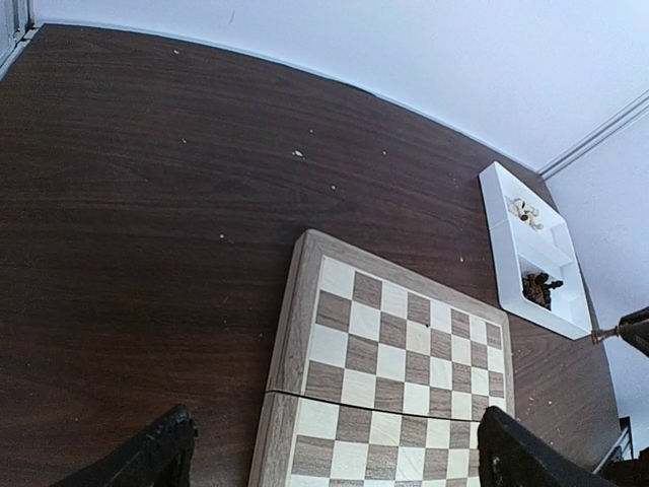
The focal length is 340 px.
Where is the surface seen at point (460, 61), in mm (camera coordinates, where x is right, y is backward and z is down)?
(219, -498, -331)

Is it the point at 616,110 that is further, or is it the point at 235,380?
the point at 616,110

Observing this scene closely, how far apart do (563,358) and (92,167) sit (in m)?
0.710

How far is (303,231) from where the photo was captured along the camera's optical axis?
0.999 feet

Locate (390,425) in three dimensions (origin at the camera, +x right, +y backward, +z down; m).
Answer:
(0.047, -0.256, 0.142)

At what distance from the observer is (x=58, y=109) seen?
24.3 cm

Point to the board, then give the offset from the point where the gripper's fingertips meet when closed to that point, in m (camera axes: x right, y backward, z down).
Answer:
(395, 336), offset (0.055, -0.205, 0.021)

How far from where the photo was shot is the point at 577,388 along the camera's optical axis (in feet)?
1.574

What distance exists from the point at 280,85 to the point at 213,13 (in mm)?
148

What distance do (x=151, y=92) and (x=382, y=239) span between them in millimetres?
307

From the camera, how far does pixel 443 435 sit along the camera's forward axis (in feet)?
0.902

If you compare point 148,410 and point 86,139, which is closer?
point 148,410

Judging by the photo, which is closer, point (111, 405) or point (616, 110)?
point (111, 405)

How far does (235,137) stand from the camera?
33.8cm

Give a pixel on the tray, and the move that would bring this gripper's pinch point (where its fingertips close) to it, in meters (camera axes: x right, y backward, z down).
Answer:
[502,238], offset (0.254, -0.382, -0.075)

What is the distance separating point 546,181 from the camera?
85.4 centimetres

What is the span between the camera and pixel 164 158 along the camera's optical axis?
0.938ft

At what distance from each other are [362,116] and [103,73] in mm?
351

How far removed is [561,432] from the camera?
407 mm
